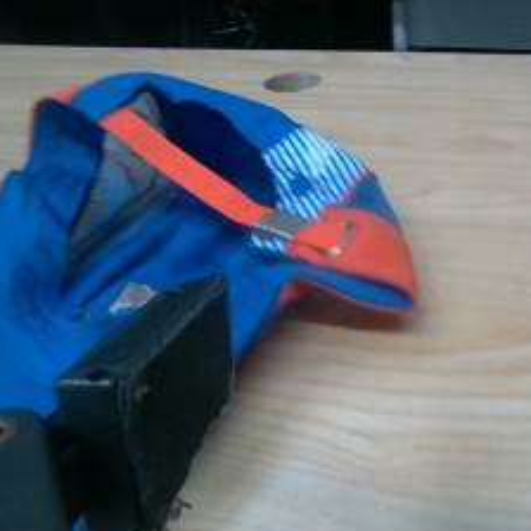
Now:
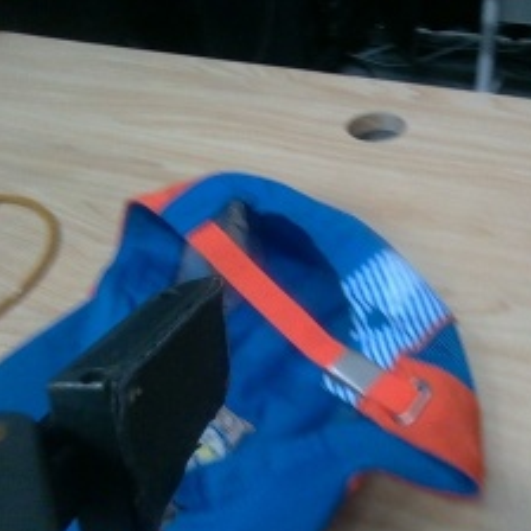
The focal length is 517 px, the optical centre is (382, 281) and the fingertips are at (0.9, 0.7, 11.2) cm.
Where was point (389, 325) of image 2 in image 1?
[311, 186]
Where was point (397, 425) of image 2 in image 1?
[326, 258]
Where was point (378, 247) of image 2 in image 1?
[296, 125]
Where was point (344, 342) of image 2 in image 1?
[268, 204]
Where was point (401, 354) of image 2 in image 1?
[326, 206]
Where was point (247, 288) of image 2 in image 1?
[167, 164]
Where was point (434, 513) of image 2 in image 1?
[371, 342]
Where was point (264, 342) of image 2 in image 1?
[193, 232]
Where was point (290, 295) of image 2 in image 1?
[211, 168]
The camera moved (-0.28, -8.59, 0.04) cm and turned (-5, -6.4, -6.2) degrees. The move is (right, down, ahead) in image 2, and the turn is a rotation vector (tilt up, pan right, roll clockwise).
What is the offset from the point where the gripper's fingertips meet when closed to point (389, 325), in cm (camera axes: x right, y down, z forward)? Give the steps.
Same point in image 1: (311, 186)
Lens distortion: small
Without the rotation = (311, 186) rotated by (5, 6.4, 6.2) degrees = (381, 135)
Shift in y = 135 - 325 = -190 px
Pixels from centre = 135 - 281 = -146 px
Depth = (focal length × move down - pixels from centre × move ahead) / shift = (517 × (-8.59) - (-146) × 0.04) / (-190) = (-4441.03 - (-5.84)) / (-190) = -4435.19 / (-190) = 23.3 cm
Right of the camera = (x - centre x) × depth / focal length = (389 - 382) × 23.3 / 517 = 0.3 cm
Down from the camera = (y - centre y) × depth / focal length = (325 - 281) × 23.3 / 517 = 2.0 cm
From the fingertips = (right, down, depth) - fingertips = (0.3, 2.0, 23.3) - (0.9, 0.7, 11.2) = (-0.6, 1.3, 12.1) cm
Between the fingers? no
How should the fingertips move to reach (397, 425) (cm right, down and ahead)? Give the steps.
Same point in image 1: (326, 258)
Lens distortion: small
Without the rotation = (326, 258) rotated by (5, 6.4, 6.2) degrees = (389, 210)
Shift in y = 210 - 425 = -215 px
Pixels from centre = 210 - 281 = -71 px
Depth = (focal length × move down - pixels from centre × move ahead) / shift = (517 × (-8.59) - (-71) × 0.04) / (-215) = (-4441.03 - (-2.84)) / (-215) = -4438.19 / (-215) = 20.6 cm
Right of the camera = (x - centre x) × depth / focal length = (397 - 382) × 20.6 / 517 = 0.6 cm
Down from the camera = (y - centre y) × depth / focal length = (425 - 281) × 20.6 / 517 = 5.7 cm
From the fingertips = (right, down, depth) - fingertips = (0.6, 5.7, 20.6) - (0.9, 0.7, 11.2) = (-0.3, 5.0, 9.4) cm
Between the fingers? no
